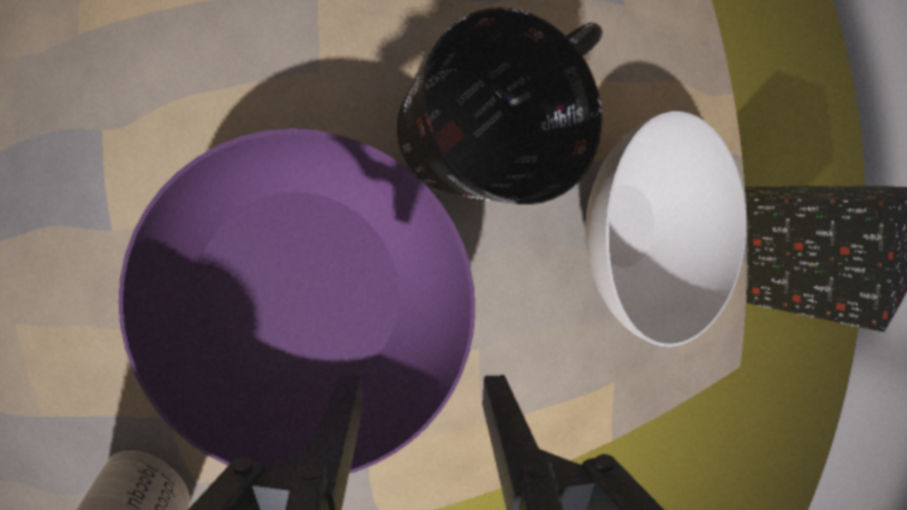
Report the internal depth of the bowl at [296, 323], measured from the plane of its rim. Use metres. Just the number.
0.044
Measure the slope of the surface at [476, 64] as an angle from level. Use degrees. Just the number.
84
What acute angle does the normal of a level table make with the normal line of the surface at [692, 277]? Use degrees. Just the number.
54
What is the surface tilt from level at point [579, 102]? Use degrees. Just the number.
85
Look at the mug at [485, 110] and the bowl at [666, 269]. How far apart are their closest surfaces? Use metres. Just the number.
0.023
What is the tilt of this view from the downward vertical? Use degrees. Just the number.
21
